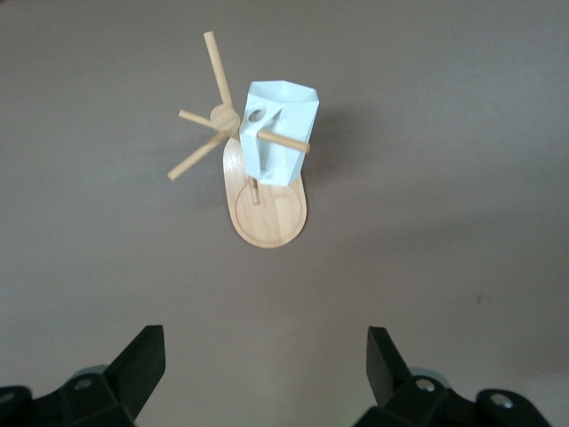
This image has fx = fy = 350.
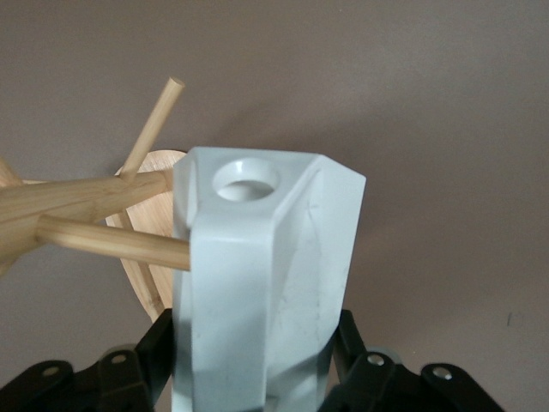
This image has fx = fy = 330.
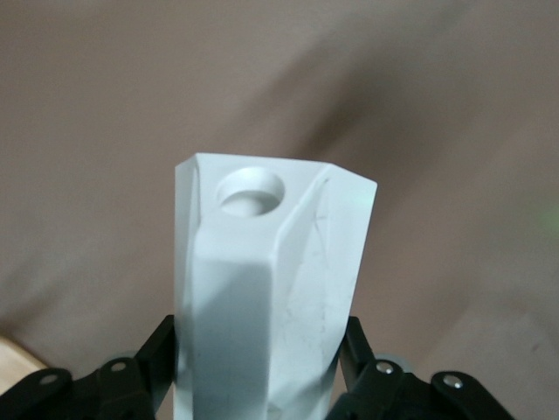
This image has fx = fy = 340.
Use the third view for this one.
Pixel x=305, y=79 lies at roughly 51.6 centimeters from the camera.
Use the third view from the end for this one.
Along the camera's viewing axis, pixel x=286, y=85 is 36.3 centimeters out.
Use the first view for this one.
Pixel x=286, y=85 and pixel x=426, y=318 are 50.2 centimeters apart.
